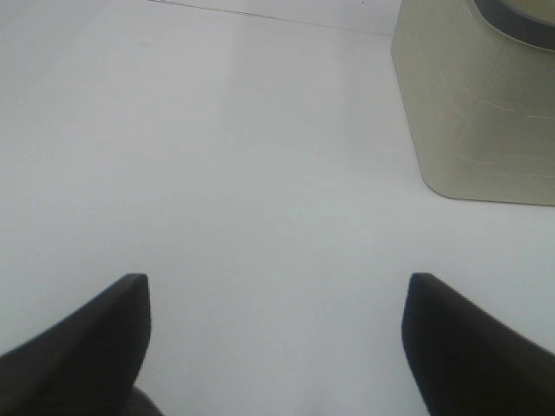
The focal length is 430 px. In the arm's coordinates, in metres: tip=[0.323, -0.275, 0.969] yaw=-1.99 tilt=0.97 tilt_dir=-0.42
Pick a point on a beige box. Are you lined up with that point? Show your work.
Beige box: pixel (477, 113)
Where the gripper would land if lowered straight down: below the image
Offset right in the image ≈ 0.180 m
Offset up in the image ≈ 0.229 m
Image right, in the arm's axes = (cos(yaw), sin(yaw)) = (cos(-1.99), sin(-1.99)) = (-0.407, -0.913)
Image up, in the arm's axes = (-sin(yaw), cos(yaw)) = (0.913, -0.407)
Move = offset right × image right + offset up × image up = 0.180 × (-0.407, -0.913) + 0.229 × (0.913, -0.407) = (0.136, -0.258) m
New position = tip + move = (0.323, -0.275) + (0.136, -0.258) = (0.459, -0.533) m
Distance to move = √(0.136² + (-0.258)²) = 0.292 m
Lined up (within 0.02 m)? 0.292 ≥ 0.02, so no
